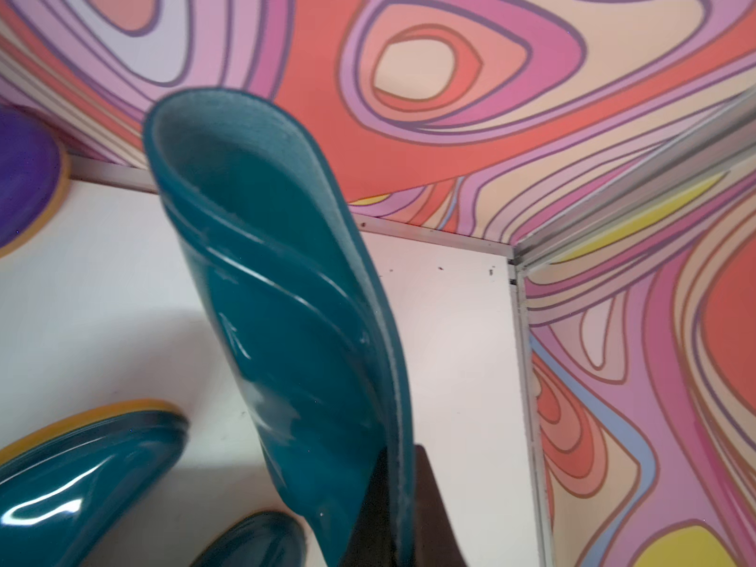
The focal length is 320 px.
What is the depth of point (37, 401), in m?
0.248
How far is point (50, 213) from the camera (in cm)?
28.0
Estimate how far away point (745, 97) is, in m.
0.256
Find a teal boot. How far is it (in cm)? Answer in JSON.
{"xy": [50, 491], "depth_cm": 17.7}
